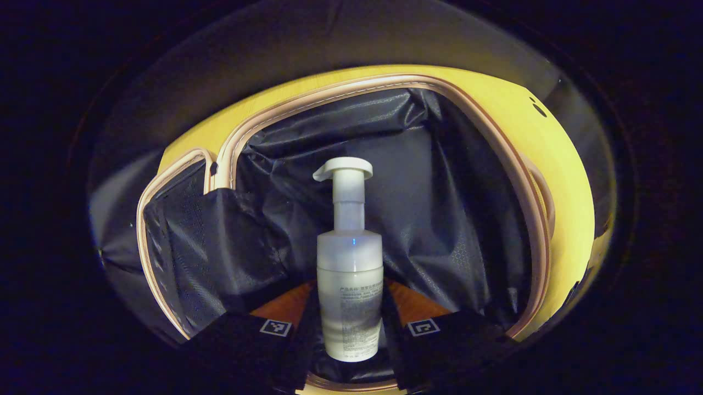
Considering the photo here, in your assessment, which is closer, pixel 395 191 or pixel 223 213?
pixel 223 213

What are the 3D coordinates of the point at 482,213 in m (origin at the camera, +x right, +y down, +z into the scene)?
(0.120, 0.013, 0.127)

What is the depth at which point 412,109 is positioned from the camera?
0.491ft

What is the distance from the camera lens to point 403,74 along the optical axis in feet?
0.393

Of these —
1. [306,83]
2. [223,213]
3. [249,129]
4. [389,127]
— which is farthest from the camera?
[306,83]

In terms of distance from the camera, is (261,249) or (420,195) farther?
(420,195)

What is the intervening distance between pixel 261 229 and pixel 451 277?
0.588ft

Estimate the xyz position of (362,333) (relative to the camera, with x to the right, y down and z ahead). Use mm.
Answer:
(9, 106, 90)

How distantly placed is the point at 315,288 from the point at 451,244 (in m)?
0.128

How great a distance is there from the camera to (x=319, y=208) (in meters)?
0.163

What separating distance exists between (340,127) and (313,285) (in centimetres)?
15.8

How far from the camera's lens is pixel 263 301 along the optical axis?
9.8 cm

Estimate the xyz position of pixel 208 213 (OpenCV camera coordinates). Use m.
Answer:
(-0.105, 0.011, 0.099)

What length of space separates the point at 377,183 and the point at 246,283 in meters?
0.147

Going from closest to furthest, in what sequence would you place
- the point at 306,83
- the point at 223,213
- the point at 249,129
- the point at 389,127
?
the point at 223,213, the point at 249,129, the point at 389,127, the point at 306,83

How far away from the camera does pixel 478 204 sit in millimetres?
130

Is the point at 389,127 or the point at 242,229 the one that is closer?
the point at 242,229

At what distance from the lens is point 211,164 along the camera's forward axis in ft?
0.365

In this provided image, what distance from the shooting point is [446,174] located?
15.4 cm

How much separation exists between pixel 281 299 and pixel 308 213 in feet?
0.298

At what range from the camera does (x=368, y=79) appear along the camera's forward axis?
4.77 inches

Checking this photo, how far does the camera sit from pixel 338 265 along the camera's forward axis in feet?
0.321

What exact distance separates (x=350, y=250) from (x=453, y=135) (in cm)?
15.0
